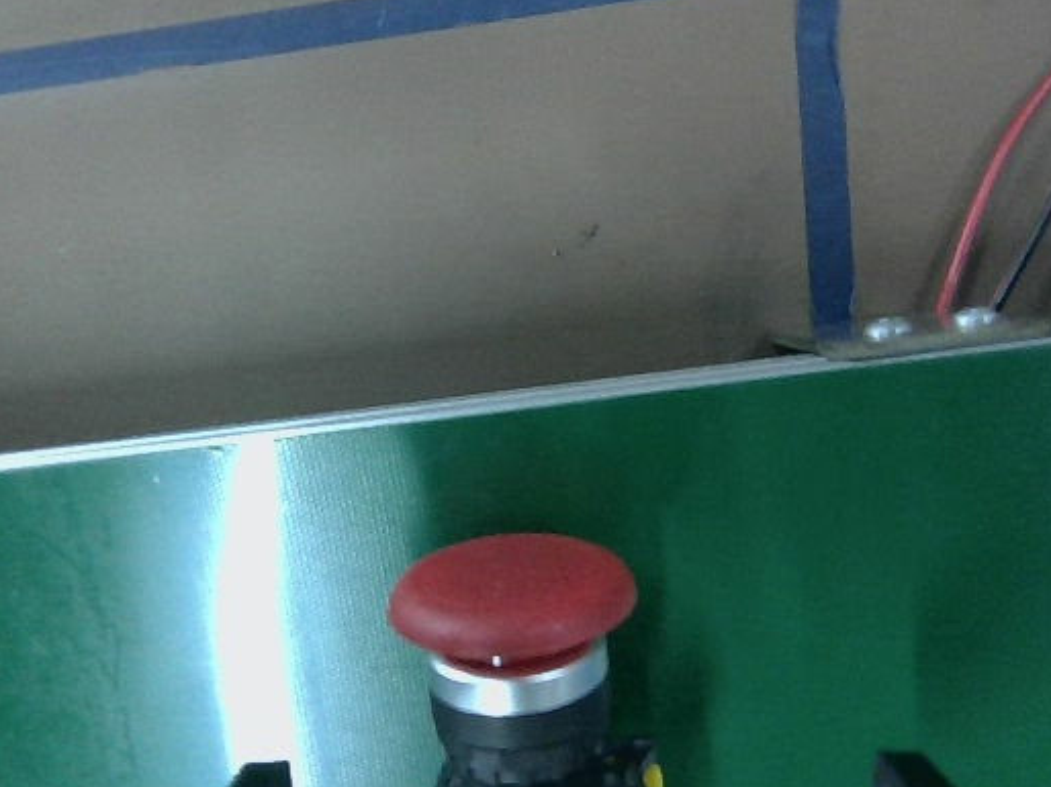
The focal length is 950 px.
Question: Determine the length of the red cap. (Unit: centimetres)
Answer: around 4.1 cm

